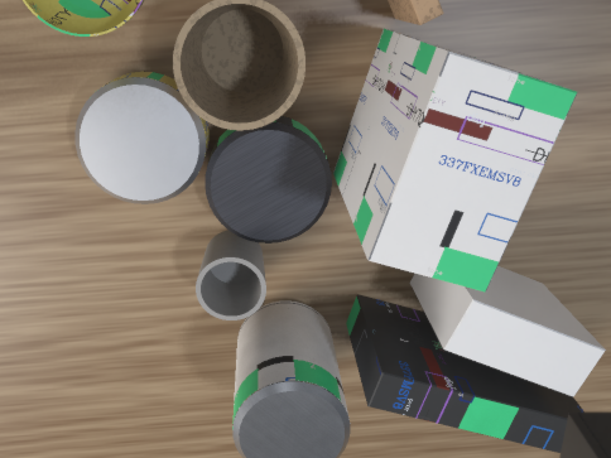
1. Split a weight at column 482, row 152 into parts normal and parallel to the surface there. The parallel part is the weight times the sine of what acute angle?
0°
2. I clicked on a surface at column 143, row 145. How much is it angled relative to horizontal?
0°
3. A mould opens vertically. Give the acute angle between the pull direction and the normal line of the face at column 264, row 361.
90°
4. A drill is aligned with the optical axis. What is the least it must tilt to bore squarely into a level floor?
22°
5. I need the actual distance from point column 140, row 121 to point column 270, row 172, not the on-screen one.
9 centimetres
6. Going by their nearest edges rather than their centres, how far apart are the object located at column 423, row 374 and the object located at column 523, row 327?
1 centimetre
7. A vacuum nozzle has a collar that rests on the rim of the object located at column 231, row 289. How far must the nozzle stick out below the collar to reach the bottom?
4 centimetres
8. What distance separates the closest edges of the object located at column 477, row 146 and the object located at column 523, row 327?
4 centimetres
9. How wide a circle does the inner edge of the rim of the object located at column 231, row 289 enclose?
4 centimetres
